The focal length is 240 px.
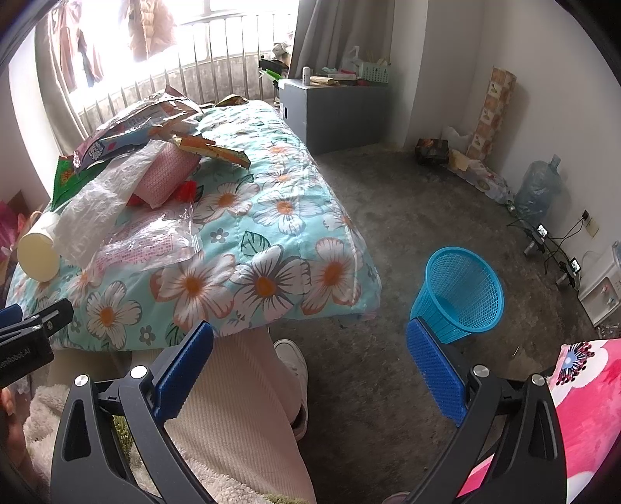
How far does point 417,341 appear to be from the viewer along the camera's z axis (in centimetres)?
9.7

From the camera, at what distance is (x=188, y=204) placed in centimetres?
23.9

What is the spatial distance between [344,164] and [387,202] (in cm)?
36.5

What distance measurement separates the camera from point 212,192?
25.1cm

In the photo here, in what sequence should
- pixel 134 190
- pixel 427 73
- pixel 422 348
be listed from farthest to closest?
pixel 427 73 > pixel 134 190 > pixel 422 348

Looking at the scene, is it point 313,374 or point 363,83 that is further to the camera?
point 363,83

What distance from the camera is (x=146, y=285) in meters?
0.171

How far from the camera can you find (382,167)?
123.6 cm

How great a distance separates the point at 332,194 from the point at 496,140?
165.8 centimetres

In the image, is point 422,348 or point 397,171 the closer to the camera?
point 422,348

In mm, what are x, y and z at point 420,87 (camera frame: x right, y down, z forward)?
(669, -1008, 1047)

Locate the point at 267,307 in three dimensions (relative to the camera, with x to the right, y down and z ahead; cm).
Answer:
(-3.3, 4.2, 19.1)

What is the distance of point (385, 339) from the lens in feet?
2.144

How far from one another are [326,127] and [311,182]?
1106 millimetres

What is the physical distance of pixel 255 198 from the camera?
245 millimetres

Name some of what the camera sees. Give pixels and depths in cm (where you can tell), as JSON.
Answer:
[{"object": "grey cabinet", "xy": [333, 112], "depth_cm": 112.3}, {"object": "water jug", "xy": [537, 190]}, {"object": "white shoe", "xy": [291, 356], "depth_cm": 57.0}, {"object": "blue mesh basket", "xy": [460, 294]}]

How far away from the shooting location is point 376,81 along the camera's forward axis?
1.118 meters

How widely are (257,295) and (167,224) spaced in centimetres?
11.8
